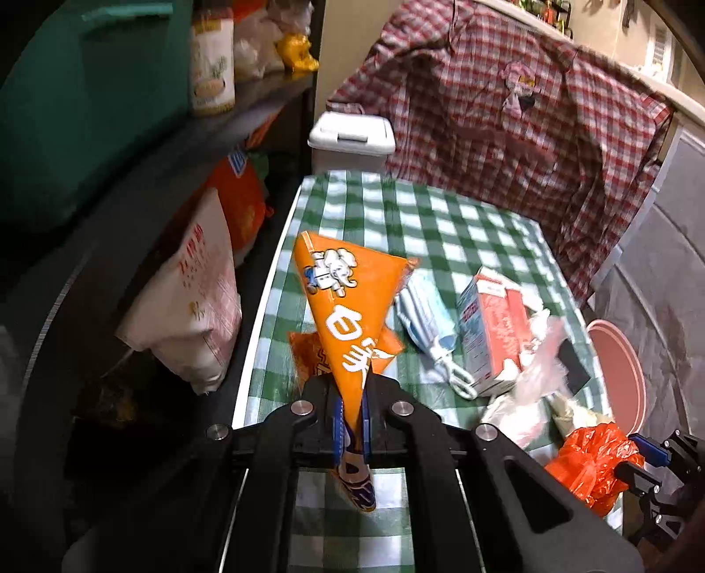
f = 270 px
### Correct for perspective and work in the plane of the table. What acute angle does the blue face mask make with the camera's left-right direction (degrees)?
~72°

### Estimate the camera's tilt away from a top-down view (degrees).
~39°

